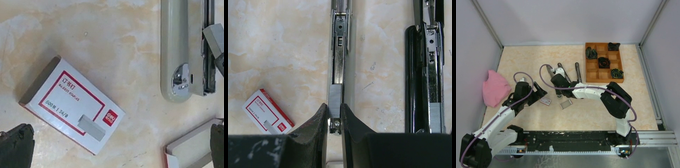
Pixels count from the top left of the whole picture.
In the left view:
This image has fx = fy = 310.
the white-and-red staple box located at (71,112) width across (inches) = 1.5
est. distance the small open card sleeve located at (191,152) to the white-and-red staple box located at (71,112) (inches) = 5.4
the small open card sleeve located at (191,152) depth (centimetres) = 28.8
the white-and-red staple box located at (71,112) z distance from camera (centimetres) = 20.3
